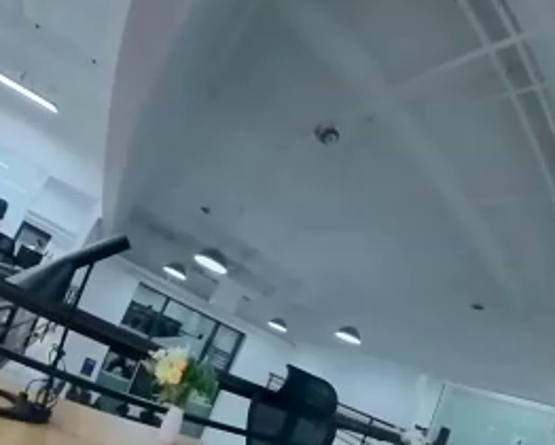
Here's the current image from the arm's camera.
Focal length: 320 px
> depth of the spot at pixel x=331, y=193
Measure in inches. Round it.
Roughly 155 inches from the viewpoint.
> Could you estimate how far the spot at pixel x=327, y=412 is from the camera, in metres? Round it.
Approximately 1.23 metres.
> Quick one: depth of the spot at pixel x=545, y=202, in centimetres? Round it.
252 centimetres, roughly.
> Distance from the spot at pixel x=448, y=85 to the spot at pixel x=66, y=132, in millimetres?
~4819 millimetres
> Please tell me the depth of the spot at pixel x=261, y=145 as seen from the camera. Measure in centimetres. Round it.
It's roughly 379 centimetres from the lens.
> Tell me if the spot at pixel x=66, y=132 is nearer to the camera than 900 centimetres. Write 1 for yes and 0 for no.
1
